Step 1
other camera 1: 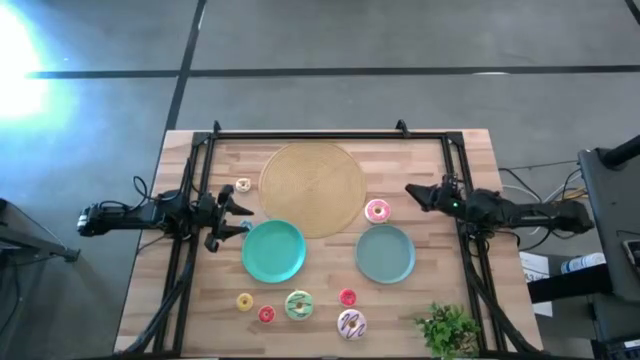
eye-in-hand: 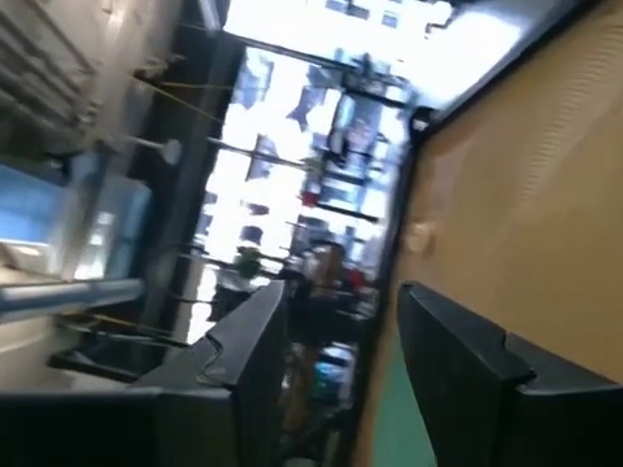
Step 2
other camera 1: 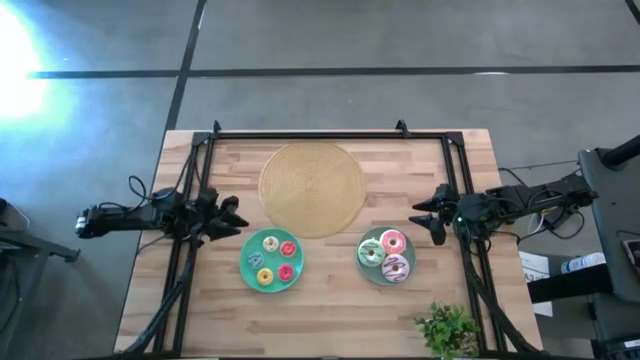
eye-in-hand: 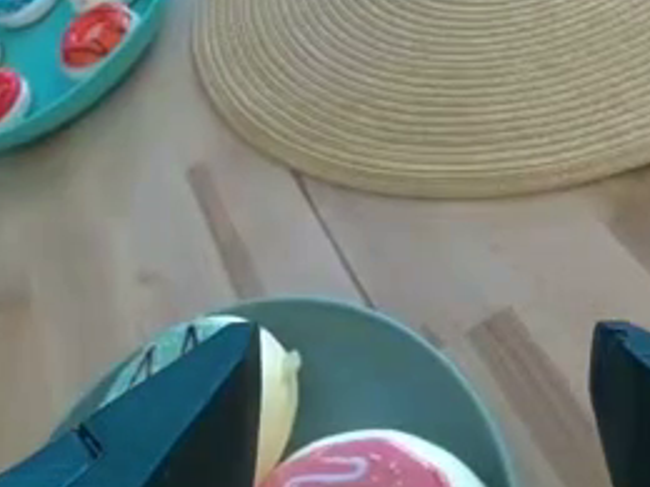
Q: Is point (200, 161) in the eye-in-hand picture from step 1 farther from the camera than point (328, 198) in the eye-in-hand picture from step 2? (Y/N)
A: Y.
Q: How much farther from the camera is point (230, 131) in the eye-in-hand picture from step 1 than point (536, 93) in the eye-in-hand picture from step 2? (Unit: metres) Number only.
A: 4.25
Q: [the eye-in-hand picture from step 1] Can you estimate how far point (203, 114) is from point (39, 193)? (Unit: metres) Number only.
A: 1.86
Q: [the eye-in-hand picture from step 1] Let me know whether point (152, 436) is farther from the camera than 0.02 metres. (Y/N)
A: Y.
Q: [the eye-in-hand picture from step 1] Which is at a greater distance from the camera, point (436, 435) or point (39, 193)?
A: point (39, 193)
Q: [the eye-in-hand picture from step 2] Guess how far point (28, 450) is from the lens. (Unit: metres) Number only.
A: 0.33
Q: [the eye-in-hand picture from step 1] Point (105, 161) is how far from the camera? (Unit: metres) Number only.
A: 4.00
